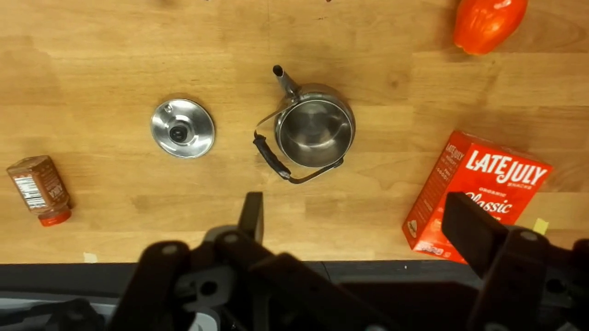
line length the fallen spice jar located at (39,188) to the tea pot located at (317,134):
43.0 centimeters
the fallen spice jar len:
11.3 centimeters
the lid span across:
9.5 centimeters
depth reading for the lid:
50.2 centimeters
